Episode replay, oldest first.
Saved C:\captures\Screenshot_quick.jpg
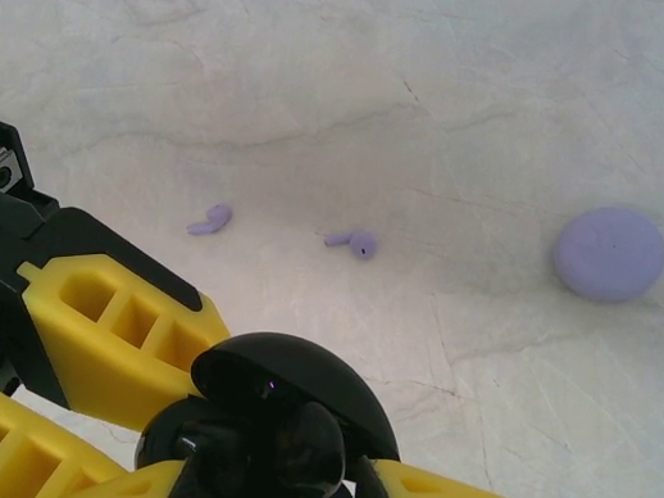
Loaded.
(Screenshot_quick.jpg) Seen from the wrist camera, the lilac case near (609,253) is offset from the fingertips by 172 mm right.
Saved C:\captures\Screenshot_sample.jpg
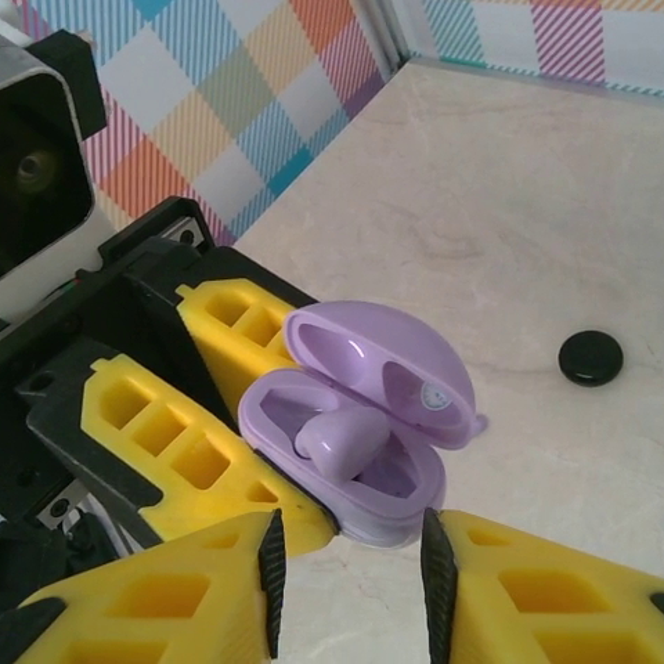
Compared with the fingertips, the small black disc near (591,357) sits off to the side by 199 mm right.
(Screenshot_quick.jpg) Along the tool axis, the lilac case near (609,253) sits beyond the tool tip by 170 mm.
